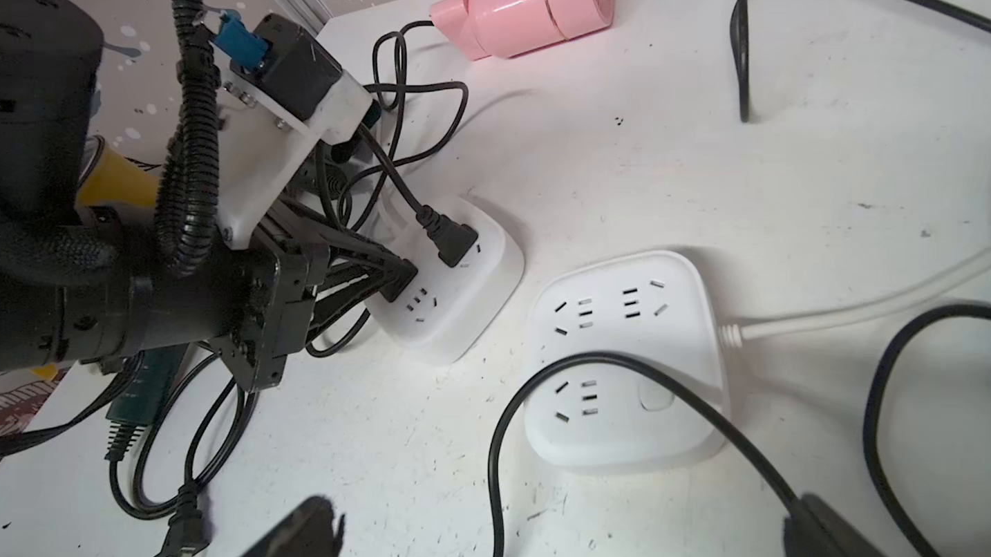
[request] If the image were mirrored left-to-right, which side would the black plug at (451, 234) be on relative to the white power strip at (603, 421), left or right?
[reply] Right
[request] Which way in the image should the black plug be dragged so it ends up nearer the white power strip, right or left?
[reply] Right
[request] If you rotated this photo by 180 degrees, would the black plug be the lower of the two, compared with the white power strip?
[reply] Yes
